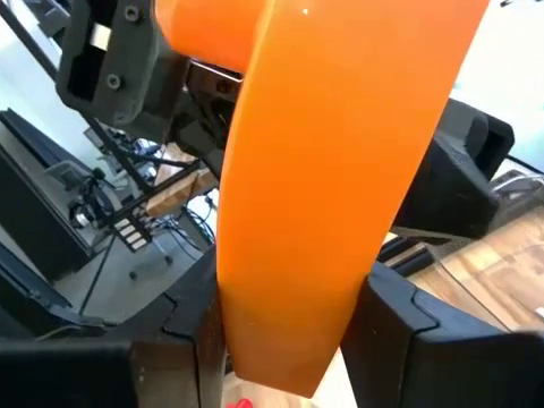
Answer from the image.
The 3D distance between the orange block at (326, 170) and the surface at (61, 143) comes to 417cm.
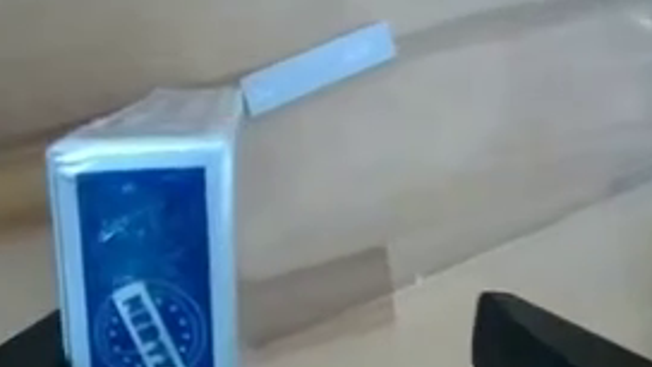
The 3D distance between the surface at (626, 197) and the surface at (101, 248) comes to 19cm.
